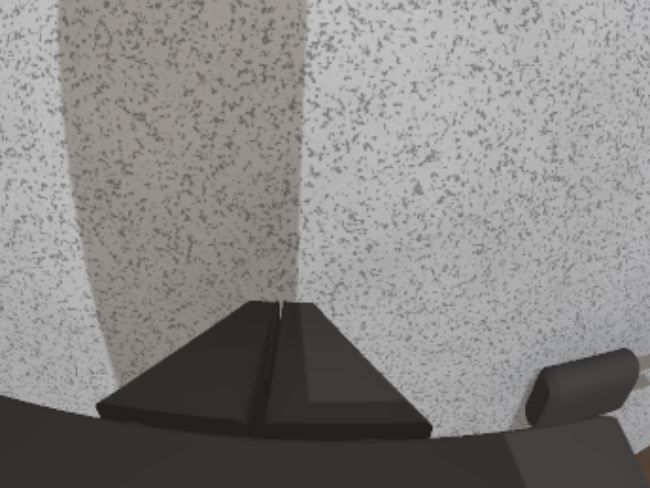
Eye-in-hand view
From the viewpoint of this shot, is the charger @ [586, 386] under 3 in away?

No.

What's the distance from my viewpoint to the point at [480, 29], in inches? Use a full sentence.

From the lens, the point at [480, 29] is about 3.5 in away.

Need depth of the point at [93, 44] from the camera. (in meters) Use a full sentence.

The depth of the point at [93, 44] is 0.082 m.

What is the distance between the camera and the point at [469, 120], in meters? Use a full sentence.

The point at [469, 120] lies at roughly 0.099 m from the camera.

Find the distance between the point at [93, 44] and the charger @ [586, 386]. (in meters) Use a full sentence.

The estimated distance from the charger @ [586, 386] to the point at [93, 44] is 0.180 m.

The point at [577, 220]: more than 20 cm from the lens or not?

No.

